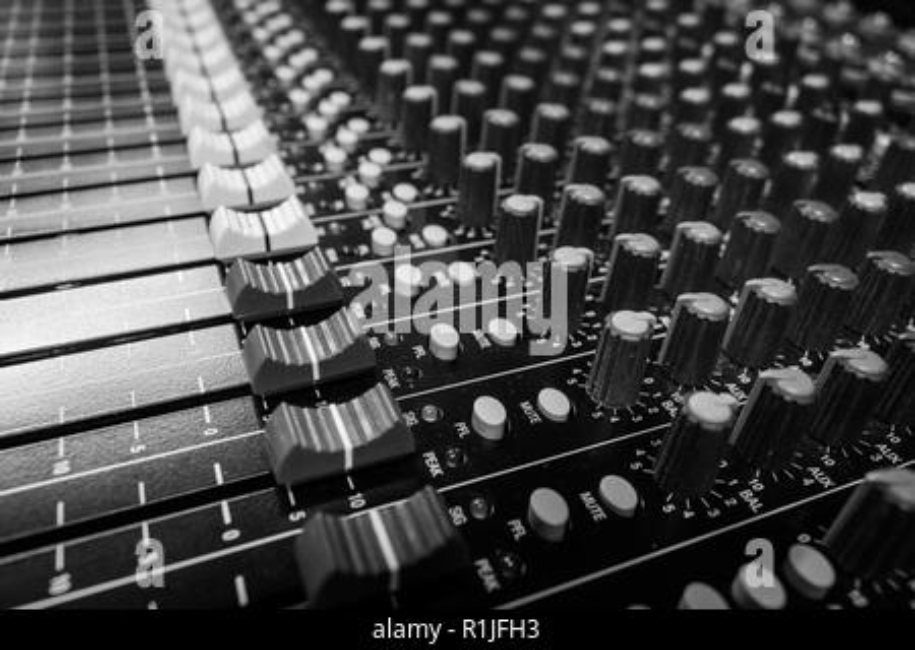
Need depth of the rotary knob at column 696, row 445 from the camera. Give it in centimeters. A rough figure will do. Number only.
15
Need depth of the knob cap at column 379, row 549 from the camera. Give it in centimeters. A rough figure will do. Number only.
13
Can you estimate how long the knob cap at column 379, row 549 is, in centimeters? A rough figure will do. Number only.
2
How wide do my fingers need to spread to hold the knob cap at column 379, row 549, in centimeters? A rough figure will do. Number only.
1
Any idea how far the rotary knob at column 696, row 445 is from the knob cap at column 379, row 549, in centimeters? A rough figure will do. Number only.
5
